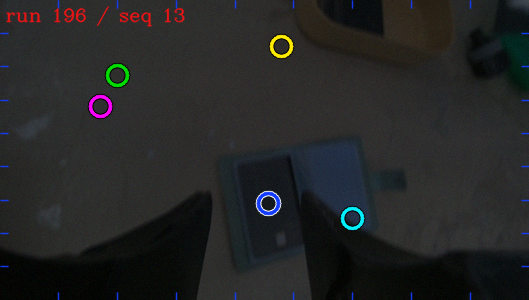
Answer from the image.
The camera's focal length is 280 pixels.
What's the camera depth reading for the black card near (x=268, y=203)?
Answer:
Close to 253 millimetres.
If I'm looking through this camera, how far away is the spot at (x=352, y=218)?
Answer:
Maybe 280 millimetres.
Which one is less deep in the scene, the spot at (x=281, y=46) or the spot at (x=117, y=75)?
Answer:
That's the spot at (x=117, y=75).
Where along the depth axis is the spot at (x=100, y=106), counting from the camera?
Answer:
Maybe 231 millimetres.
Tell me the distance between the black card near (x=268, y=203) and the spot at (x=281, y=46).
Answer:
Close to 163 millimetres.
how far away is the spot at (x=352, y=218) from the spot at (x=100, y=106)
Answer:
Close to 256 millimetres.
